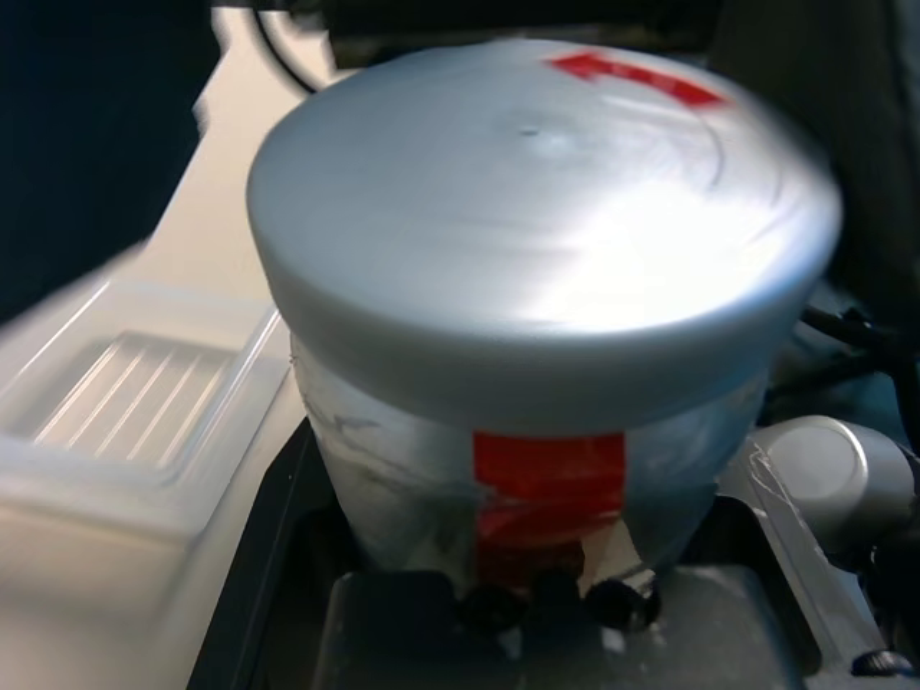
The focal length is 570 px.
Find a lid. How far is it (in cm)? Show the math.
Location: (551, 237)
Endpoints: (252, 221), (829, 254)
Span in the image = sqrt((829 - 252)^2 + (254 - 221)^2) = 578 px
Actual span: about 5.9 cm
Depth = focal length * actual span / span in the image = 570 * 5.9 / 578 = 5.8 cm
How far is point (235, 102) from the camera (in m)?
0.454
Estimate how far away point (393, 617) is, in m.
0.060
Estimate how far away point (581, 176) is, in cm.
6.3
